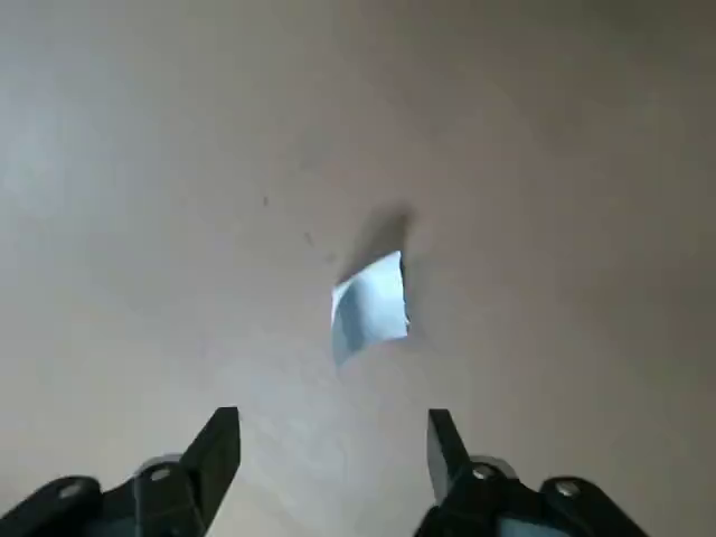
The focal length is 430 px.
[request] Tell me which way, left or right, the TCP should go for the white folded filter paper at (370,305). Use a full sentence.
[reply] With the gripper as reference, the white folded filter paper at (370,305) sits to the right.
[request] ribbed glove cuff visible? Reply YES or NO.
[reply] NO
